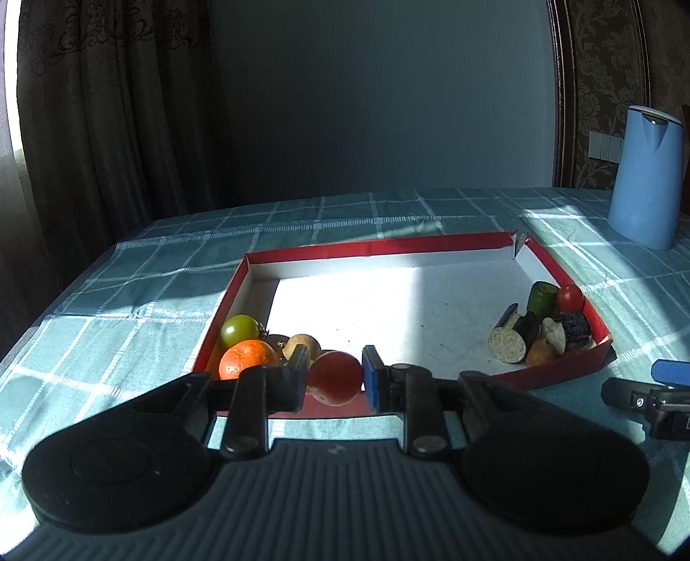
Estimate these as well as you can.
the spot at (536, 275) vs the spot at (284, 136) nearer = spot at (536, 275)
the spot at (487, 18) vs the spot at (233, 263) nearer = spot at (233, 263)
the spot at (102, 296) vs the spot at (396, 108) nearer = spot at (102, 296)
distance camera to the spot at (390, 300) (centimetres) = 30
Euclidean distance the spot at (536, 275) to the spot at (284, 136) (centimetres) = 108
